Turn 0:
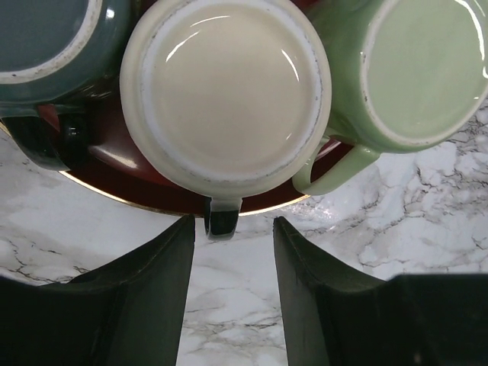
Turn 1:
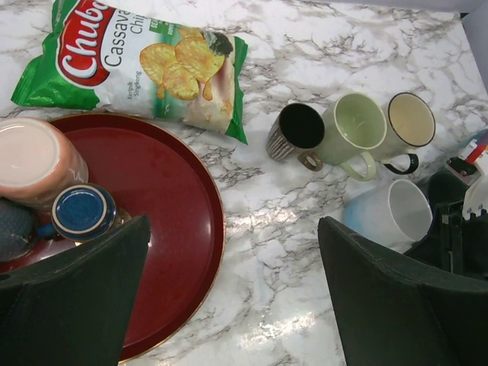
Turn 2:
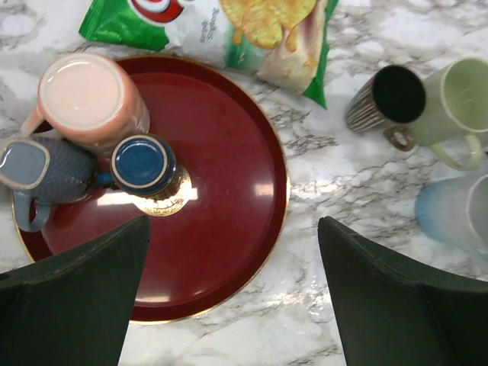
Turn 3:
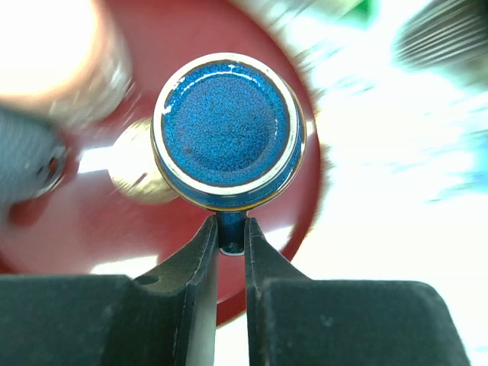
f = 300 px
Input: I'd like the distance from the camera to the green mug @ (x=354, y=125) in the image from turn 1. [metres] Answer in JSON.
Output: {"estimate_m": 0.478}
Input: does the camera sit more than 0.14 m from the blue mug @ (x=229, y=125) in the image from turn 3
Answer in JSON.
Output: {"estimate": false}
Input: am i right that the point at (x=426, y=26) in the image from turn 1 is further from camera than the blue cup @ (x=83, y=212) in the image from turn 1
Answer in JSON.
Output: {"estimate": true}
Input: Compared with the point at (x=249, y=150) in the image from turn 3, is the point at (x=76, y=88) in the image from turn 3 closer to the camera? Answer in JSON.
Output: {"estimate": false}
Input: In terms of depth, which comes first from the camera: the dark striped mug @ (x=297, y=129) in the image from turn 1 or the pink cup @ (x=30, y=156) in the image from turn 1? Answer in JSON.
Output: {"estimate": "pink cup"}
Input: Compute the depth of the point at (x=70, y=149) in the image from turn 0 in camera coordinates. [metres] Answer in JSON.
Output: {"estimate_m": 0.170}
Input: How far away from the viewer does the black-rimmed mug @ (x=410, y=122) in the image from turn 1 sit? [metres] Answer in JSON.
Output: {"estimate_m": 0.459}
